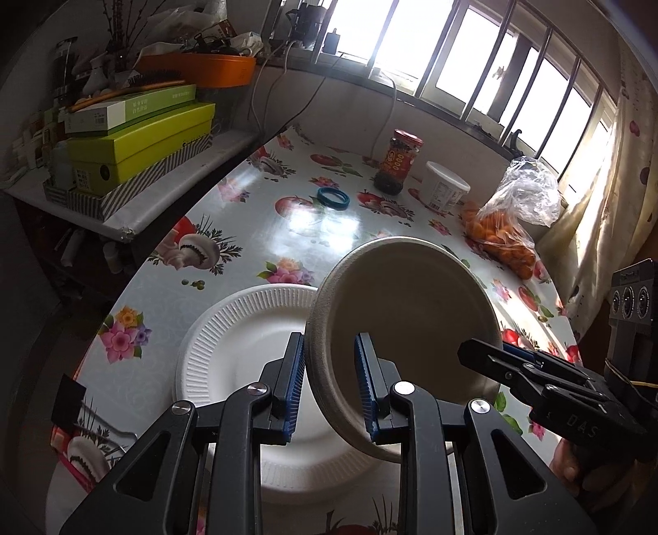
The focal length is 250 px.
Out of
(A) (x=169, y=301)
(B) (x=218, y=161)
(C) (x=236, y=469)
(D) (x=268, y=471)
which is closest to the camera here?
(C) (x=236, y=469)

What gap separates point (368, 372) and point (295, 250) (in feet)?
0.76

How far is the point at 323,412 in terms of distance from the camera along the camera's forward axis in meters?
0.10

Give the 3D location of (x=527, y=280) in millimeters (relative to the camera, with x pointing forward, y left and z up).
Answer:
(473, -490, -9)

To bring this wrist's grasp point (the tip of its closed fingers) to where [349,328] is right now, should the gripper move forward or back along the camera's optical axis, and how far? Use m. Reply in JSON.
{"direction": "forward", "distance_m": 0.020}

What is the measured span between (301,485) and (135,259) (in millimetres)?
391

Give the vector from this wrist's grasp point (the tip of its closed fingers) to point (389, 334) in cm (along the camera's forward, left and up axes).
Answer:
(3.7, -4.3, -0.6)

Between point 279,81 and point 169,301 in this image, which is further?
point 279,81

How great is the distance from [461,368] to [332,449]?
107mm

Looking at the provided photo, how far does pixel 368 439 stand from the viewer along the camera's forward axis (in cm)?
9.3

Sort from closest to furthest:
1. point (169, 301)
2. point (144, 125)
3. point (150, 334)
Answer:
point (150, 334) < point (169, 301) < point (144, 125)

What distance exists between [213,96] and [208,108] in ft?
0.20

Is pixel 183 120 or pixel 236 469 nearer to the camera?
pixel 236 469

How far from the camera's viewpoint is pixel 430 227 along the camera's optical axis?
46.1 centimetres

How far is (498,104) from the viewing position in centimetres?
51.0

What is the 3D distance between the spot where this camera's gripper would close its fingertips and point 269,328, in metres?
0.09

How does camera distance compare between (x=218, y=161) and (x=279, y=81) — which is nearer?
(x=218, y=161)

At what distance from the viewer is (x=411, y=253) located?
0.523 feet

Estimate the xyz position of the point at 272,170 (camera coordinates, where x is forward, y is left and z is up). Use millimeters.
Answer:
(434, 101, 195)

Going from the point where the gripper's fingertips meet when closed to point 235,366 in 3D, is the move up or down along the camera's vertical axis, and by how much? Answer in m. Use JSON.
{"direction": "down", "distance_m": 0.034}

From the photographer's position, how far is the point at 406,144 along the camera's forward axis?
43.4cm

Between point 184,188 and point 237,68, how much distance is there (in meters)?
0.31

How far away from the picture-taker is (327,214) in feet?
1.25

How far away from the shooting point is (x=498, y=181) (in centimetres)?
59.0

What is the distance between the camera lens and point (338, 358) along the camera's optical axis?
13.7 centimetres

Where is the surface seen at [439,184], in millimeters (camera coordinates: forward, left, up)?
(487, -246, 199)

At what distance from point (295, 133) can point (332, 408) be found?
0.65m
